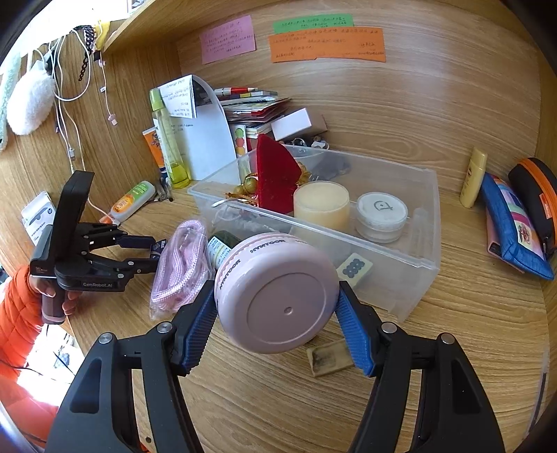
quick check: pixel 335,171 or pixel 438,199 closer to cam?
Comparing pixel 335,171 and pixel 438,199, the smaller distance from the camera belongs to pixel 438,199.

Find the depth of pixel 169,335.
The camera is separated from pixel 169,335 by 6.9 centimeters.

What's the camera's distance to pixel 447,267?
Pixel 447,267 appears at a camera distance of 18.7 centimeters.

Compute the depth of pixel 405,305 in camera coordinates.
The distance between the lens and pixel 405,305 is 14.3 centimeters.

